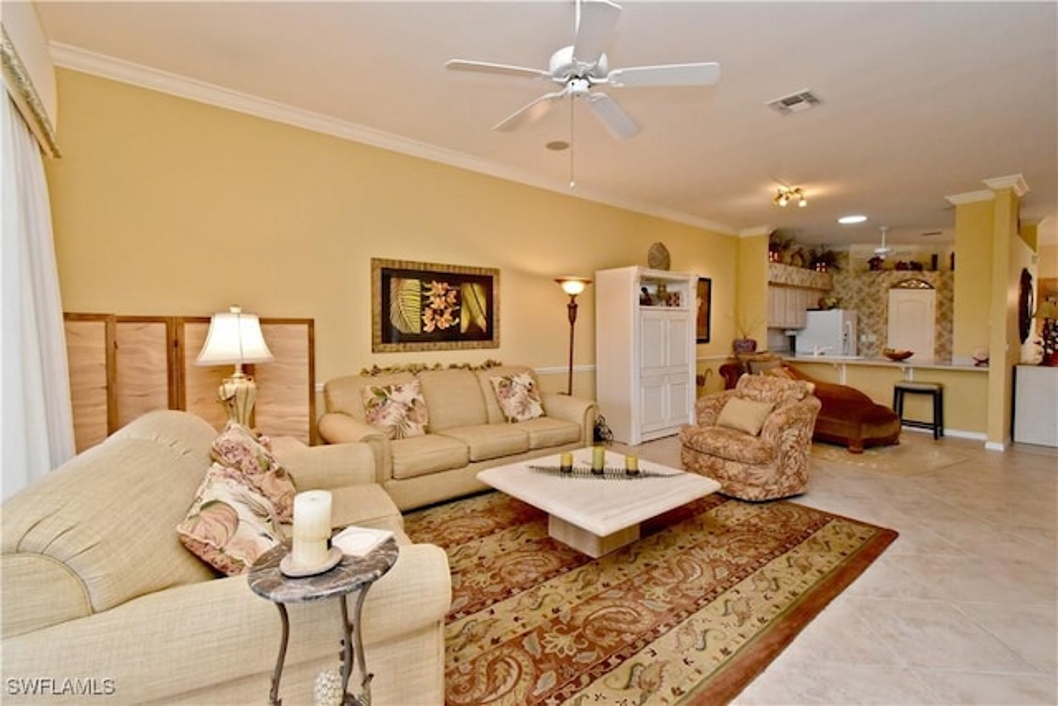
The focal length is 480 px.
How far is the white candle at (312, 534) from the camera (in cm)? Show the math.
Opposite edges: (313, 490), (311, 568)
Real span: about 18.0 cm
Apparent span = sqrt((313 - 311)^2 + (568 - 490)^2) = 78 px
Depth = focal length * real span / apparent span = 480 * 18.0 / 78 = 110.8 cm
